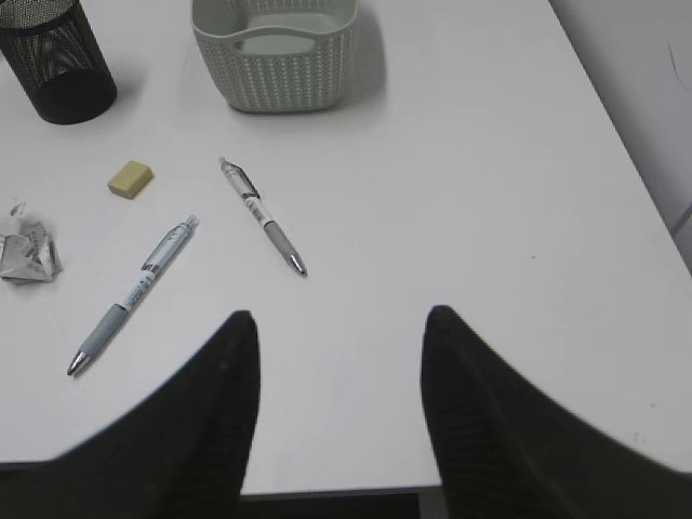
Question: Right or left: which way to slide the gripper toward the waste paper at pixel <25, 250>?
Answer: left

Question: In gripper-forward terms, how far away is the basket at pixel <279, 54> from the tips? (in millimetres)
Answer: 377

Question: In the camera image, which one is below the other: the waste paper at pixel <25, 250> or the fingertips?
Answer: The fingertips

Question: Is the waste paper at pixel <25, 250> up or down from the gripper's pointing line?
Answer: down

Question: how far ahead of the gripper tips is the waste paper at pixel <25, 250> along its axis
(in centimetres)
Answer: 26.7

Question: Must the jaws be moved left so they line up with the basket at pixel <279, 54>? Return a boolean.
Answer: True

